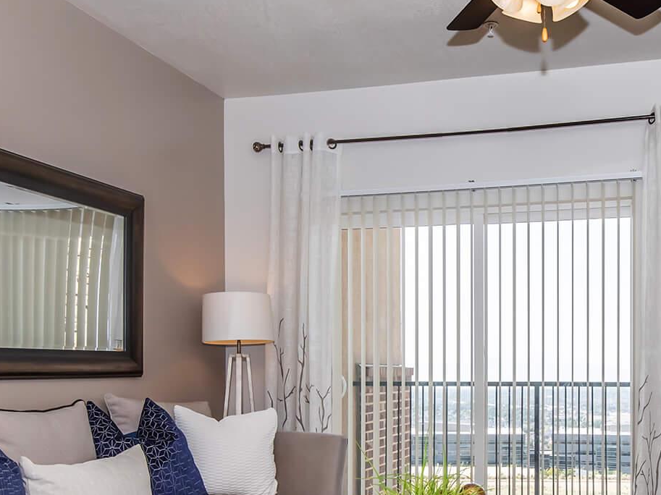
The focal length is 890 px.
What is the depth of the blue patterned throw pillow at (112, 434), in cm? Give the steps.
Edges: (89, 400), (101, 458)
True span ≈ 23.1 cm
Apparent span = sqrt((101 - 89)^2 + (458 - 400)^2) = 59 px
Depth = focal length * true span / apparent span = 890 * 23.1 / 59 = 348.5 cm
